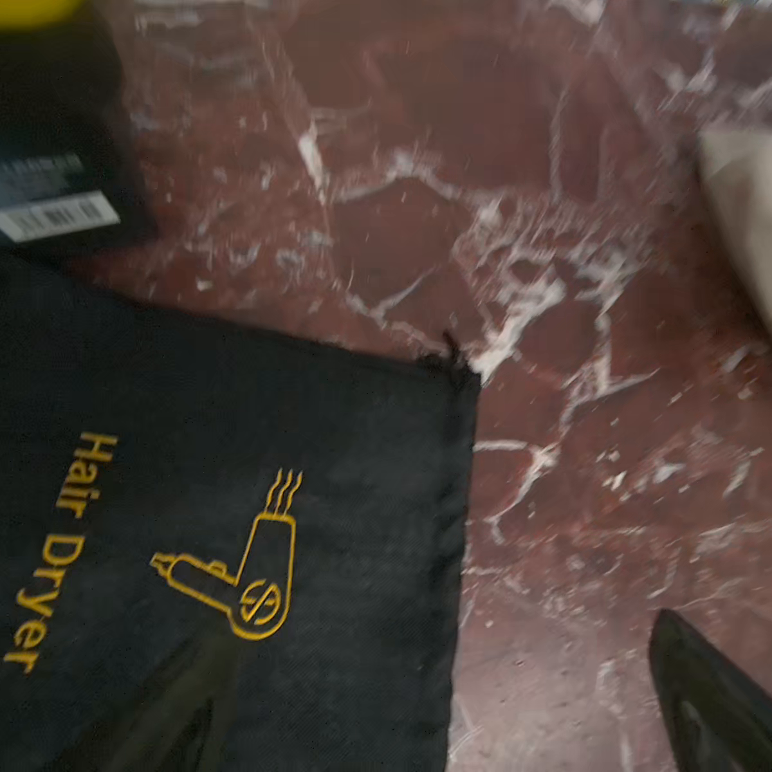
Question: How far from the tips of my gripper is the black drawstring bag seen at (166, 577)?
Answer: Looks like 164 mm.

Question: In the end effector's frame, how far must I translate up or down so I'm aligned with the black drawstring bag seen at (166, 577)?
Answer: The gripper should go 74 mm down.

